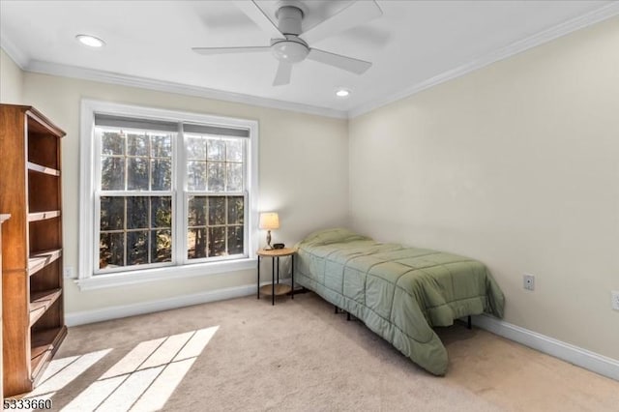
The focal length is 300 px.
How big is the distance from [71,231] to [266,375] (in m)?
2.36

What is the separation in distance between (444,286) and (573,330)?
0.92 meters

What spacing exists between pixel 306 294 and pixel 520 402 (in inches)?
95.2

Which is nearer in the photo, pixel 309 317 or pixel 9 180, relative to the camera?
pixel 9 180

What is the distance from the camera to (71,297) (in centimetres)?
292

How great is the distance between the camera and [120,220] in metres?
3.21

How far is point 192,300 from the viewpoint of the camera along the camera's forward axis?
136 inches

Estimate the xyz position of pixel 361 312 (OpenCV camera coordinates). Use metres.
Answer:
(0.45, 0.93, 2.62)

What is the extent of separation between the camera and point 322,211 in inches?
170

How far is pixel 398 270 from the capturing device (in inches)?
95.5

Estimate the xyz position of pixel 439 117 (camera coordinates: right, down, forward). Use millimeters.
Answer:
(1374, -935, 3188)

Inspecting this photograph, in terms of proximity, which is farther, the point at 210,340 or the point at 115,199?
the point at 115,199

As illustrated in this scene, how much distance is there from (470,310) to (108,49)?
3758 mm

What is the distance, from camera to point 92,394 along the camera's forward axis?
74.7 inches

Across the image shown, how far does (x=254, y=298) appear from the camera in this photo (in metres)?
3.67

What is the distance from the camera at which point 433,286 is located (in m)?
2.36

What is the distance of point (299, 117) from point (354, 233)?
69.1 inches

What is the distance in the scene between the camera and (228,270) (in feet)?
12.0

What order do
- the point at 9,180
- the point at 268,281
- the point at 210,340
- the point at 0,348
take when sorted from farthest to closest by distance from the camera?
the point at 268,281
the point at 210,340
the point at 9,180
the point at 0,348

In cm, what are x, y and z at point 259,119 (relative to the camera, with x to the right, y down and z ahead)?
(-64, -111, 386)

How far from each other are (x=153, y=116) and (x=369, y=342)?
3.14 m

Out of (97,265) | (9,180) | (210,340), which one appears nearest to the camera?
(9,180)

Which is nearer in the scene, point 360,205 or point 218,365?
point 218,365
